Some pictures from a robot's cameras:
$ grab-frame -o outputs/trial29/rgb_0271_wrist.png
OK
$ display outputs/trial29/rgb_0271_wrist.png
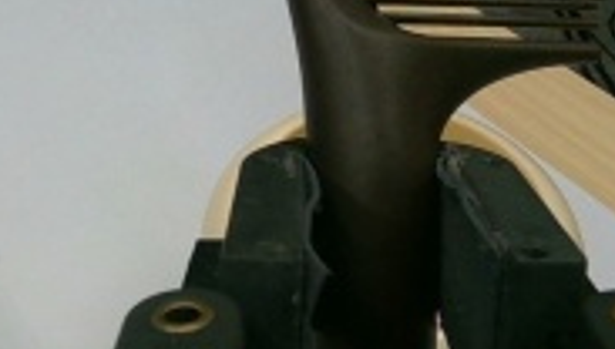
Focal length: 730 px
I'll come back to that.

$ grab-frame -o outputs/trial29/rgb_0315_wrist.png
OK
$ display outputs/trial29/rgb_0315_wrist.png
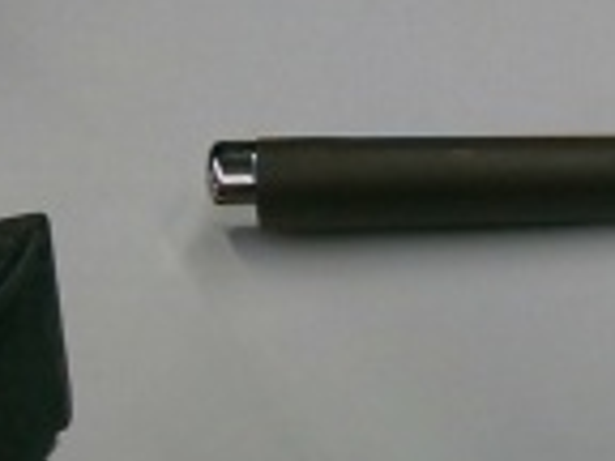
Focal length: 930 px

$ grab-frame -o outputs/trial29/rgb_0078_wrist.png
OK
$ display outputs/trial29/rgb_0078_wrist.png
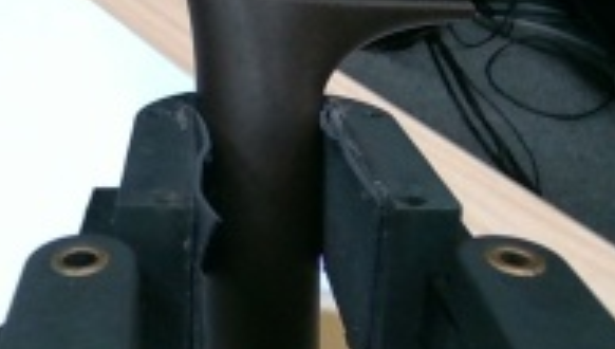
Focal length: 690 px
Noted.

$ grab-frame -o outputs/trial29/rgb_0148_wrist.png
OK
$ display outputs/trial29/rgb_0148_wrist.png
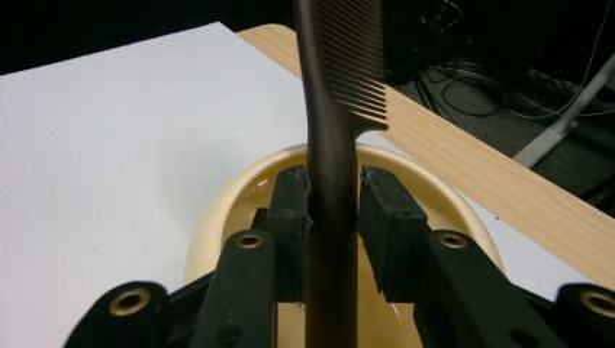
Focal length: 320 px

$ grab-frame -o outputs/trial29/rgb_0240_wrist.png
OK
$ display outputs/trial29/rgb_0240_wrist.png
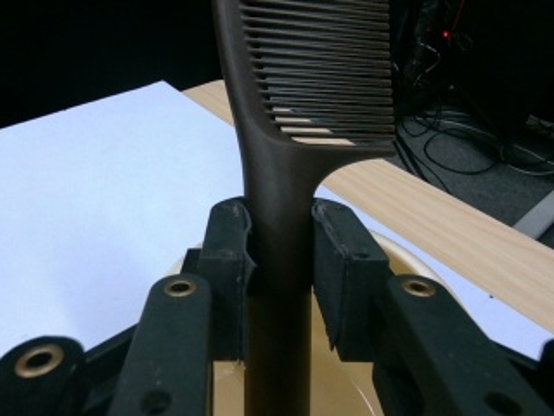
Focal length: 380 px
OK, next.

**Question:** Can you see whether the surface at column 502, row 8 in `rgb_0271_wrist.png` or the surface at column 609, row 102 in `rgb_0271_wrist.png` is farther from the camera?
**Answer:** the surface at column 609, row 102 in `rgb_0271_wrist.png`

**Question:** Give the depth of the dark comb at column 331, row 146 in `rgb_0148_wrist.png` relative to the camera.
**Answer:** 3.5 inches

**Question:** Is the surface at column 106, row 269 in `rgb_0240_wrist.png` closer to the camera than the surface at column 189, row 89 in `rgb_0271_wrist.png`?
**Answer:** yes

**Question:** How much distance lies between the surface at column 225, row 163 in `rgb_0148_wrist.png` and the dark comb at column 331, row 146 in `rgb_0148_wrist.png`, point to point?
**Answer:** 6.9 inches

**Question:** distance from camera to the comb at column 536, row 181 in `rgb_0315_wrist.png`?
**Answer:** 7.4 inches

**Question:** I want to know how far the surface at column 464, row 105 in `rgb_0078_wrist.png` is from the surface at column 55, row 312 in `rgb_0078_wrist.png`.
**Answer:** 59.3 inches

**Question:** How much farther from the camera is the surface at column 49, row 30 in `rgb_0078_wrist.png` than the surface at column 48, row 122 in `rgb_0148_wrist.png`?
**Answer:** 4.3 inches

